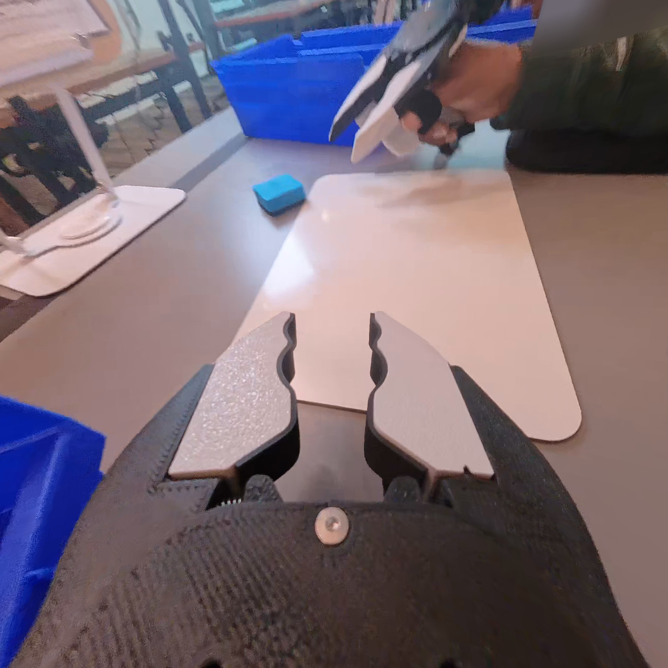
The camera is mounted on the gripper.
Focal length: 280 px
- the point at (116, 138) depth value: 132 in
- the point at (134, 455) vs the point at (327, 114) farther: the point at (327, 114)
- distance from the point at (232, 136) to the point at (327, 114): 9 in
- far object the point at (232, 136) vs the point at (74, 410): the point at (232, 136)
